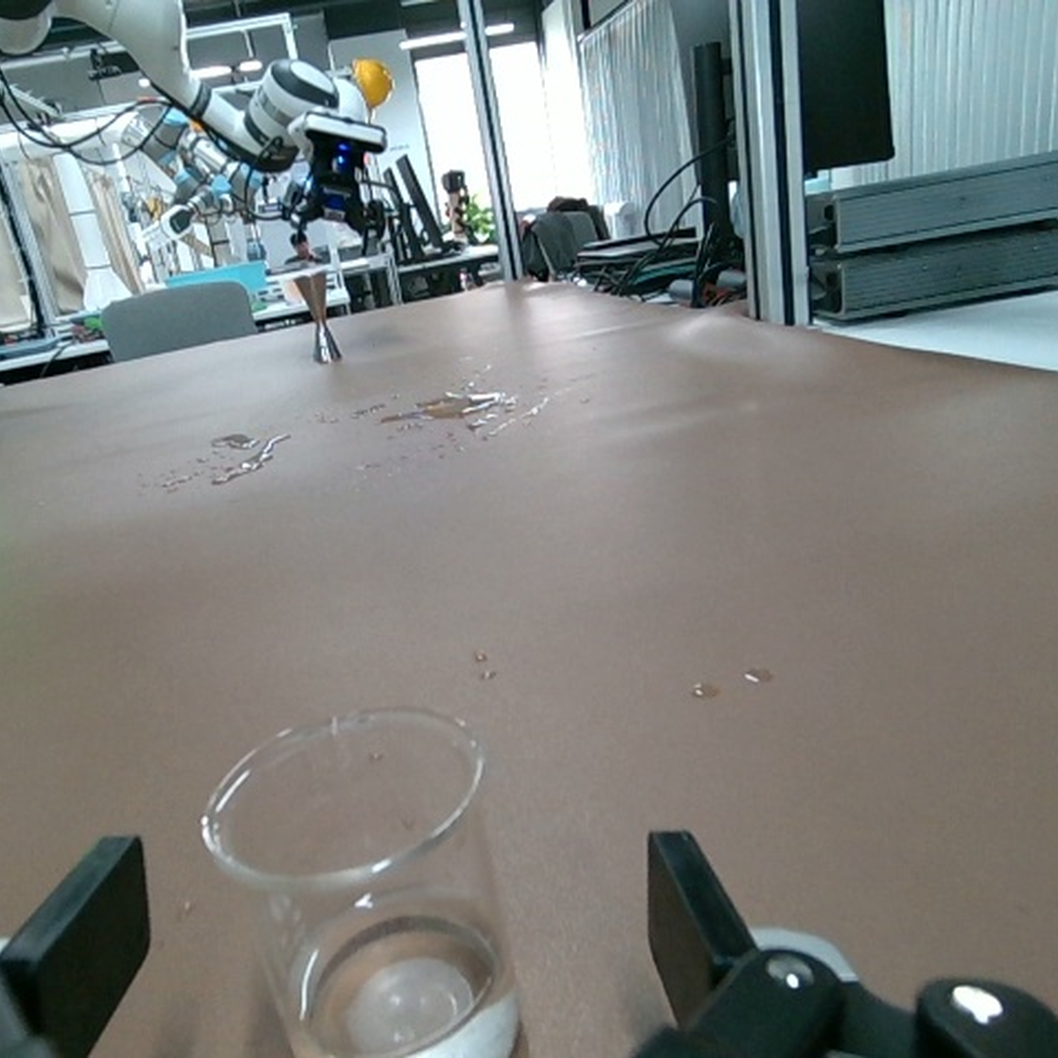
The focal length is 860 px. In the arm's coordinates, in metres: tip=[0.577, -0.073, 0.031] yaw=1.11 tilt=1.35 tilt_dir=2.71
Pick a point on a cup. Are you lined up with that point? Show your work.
Cup: pixel (347, 821)
Where the gripper would land if lowered straight down: (434, 986)
Offset right in the image ≈ -0.025 m
Offset up in the image ≈ 0.060 m
Image right, in the arm's axes = (cos(yaw), sin(yaw)) = (cos(1.11), sin(1.11)) = (0.445, 0.896)
Image up, in the arm's axes = (-sin(yaw), cos(yaw)) = (-0.896, 0.445)
Move = offset right × image right + offset up × image up = -0.025 × (0.445, 0.896) + 0.060 × (-0.896, 0.445) = (-0.065, 0.004) m
New position = tip + move = (0.577, -0.073) + (-0.065, 0.004) = (0.512, -0.069) m
Distance to move = √((-0.065)² + 0.004²) = 0.065 m
Lined up (within 0.02 m)? 0.065 ≥ 0.02, so no
